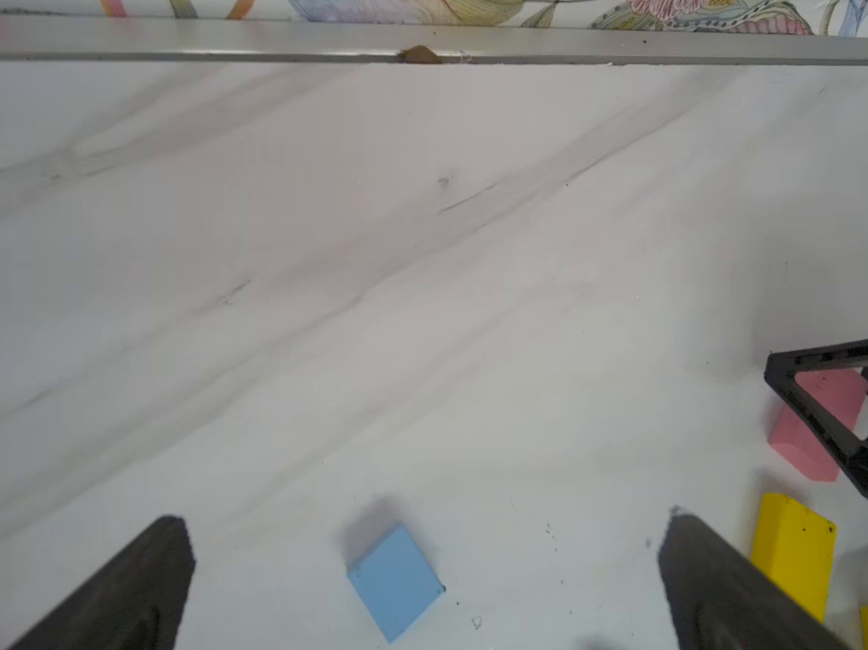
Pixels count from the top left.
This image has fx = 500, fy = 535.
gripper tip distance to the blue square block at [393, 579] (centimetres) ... 13.0
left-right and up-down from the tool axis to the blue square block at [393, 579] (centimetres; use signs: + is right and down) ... -1.5, 11.2
